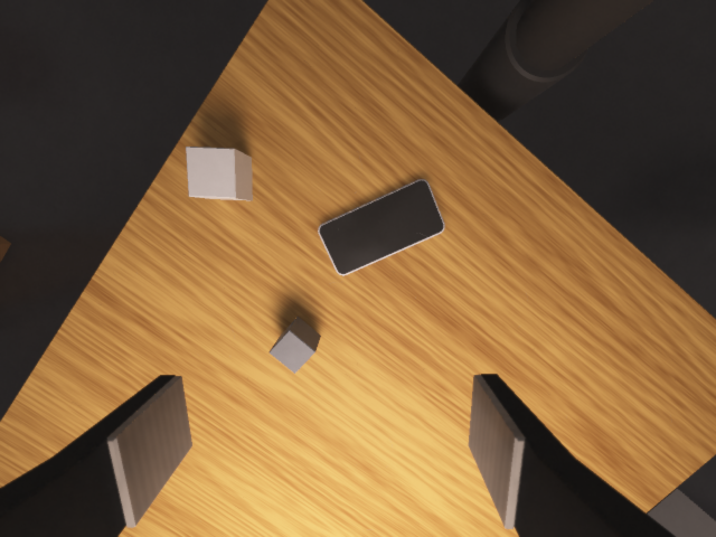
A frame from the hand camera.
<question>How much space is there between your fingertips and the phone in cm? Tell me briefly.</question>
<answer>28.2 cm.</answer>
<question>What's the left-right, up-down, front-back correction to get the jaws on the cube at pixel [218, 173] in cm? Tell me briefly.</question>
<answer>Approximately 13.7 cm left, 8.8 cm up and 23.9 cm forward.</answer>
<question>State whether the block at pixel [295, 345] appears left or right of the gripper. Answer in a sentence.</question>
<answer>Pretty sure it's left.</answer>
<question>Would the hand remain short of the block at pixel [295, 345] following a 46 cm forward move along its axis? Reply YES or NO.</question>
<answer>NO</answer>
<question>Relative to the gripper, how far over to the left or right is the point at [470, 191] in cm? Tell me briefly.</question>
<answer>From here, 13.7 cm right.</answer>
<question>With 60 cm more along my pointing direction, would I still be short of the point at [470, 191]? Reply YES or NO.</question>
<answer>NO</answer>
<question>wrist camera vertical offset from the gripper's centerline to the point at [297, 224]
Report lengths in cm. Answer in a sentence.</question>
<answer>Shift 3.4 cm up to line up.</answer>
